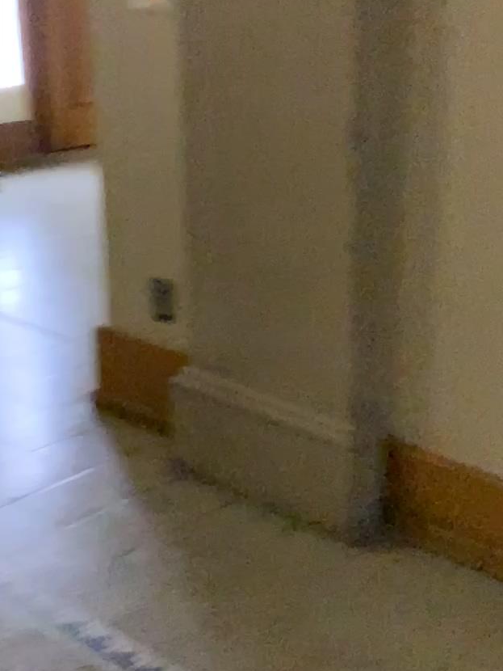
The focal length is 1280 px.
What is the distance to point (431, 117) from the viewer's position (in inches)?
105

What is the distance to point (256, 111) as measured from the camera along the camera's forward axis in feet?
9.40

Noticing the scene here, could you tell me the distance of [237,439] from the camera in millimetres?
3133

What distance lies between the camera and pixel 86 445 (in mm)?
3474

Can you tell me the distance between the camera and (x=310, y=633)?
2.61 meters

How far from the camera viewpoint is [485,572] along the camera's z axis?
110 inches

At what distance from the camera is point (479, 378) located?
2.74 meters

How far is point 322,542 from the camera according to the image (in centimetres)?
295

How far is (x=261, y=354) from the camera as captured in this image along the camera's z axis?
3044mm
